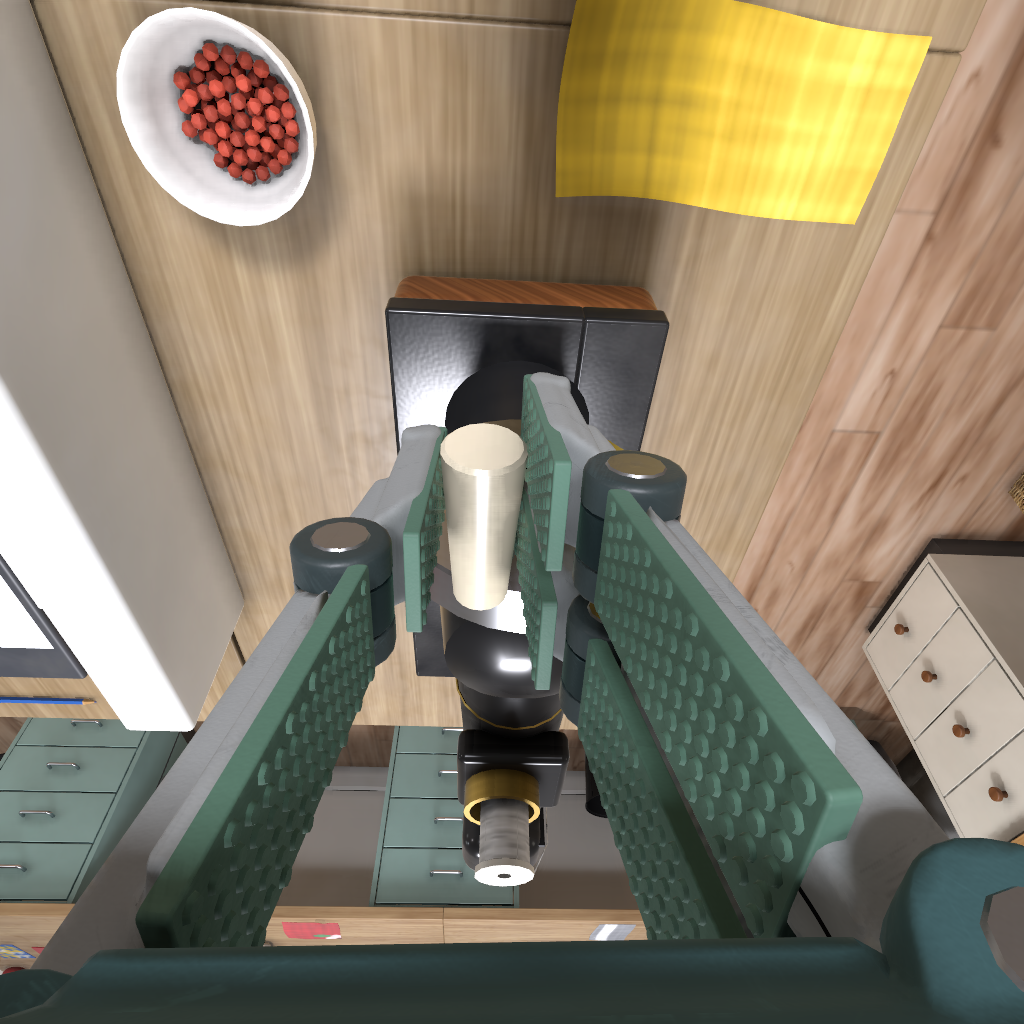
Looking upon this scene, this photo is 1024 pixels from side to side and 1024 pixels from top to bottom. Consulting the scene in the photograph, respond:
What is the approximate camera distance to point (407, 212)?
1.318ft

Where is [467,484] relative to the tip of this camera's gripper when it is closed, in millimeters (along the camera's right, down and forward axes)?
(-4, -3, -13)

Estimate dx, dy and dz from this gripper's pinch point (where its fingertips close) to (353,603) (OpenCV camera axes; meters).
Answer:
(-0.020, 0.020, -0.065)

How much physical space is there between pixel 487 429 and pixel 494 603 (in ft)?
0.194

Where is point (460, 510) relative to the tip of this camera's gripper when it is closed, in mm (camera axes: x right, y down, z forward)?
(-6, 4, -5)

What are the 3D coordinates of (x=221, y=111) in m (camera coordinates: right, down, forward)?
(-0.163, -0.225, 0.349)

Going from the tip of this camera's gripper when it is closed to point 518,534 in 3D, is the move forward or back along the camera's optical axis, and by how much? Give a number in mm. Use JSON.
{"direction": "forward", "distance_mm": 23}

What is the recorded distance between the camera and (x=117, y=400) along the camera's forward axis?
1.368ft

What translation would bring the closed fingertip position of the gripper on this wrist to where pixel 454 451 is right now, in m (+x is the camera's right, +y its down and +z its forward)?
(-0.007, -0.012, -0.010)

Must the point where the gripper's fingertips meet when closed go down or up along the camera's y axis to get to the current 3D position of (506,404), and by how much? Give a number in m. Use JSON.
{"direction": "up", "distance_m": 0.062}

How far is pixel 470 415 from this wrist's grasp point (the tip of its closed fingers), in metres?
0.226

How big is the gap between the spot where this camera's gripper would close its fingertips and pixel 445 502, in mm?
11

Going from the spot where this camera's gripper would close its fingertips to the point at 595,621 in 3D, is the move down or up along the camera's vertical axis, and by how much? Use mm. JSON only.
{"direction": "down", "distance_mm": 27}

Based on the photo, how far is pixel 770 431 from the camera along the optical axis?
0.518 meters

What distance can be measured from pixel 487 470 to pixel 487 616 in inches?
3.56

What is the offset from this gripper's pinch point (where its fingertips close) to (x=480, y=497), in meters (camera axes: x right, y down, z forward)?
(0.000, 0.000, -0.010)

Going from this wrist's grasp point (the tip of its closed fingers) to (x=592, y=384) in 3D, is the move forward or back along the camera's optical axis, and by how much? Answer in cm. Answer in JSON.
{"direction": "forward", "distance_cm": 23.2}

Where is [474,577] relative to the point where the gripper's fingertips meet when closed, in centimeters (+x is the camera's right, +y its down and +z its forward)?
(-0.3, 2.4, 1.3)

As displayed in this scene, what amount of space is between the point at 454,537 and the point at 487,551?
0.035 feet

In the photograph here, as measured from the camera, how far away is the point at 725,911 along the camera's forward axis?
7.9cm
